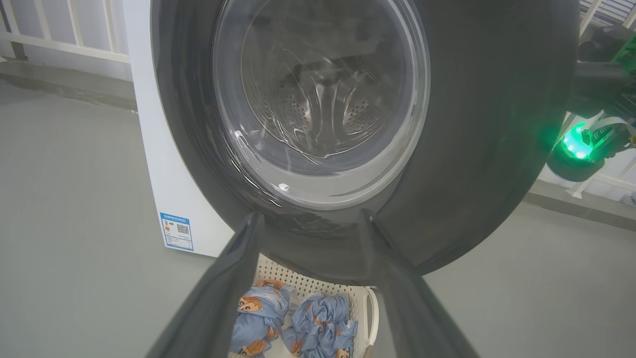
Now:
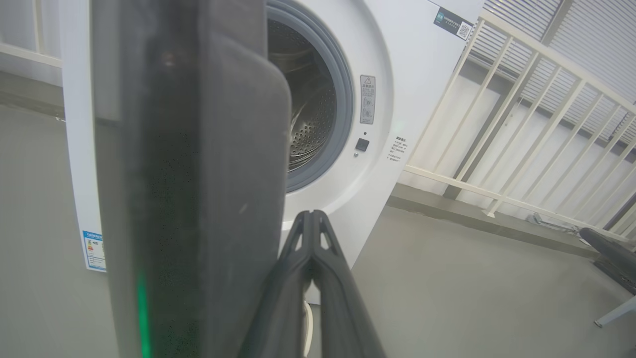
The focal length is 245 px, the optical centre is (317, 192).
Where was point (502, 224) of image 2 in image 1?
[591, 206]
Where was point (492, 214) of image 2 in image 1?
[578, 194]
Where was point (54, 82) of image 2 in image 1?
[127, 78]
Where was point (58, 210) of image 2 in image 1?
[139, 194]
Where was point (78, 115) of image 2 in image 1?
[149, 106]
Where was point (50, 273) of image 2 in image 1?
[136, 250]
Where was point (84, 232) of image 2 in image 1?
[161, 214]
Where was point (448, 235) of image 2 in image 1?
[524, 219]
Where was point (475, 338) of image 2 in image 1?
[557, 336]
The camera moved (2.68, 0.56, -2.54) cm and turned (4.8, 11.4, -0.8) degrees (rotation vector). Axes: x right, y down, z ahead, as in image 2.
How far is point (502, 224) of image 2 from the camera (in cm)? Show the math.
In image 1: (591, 206)
Lens distortion: too large to triangulate
Depth ≈ 155.4 cm
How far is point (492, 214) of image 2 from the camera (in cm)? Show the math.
In image 1: (578, 194)
Lens distortion: too large to triangulate
Depth ≈ 162.2 cm
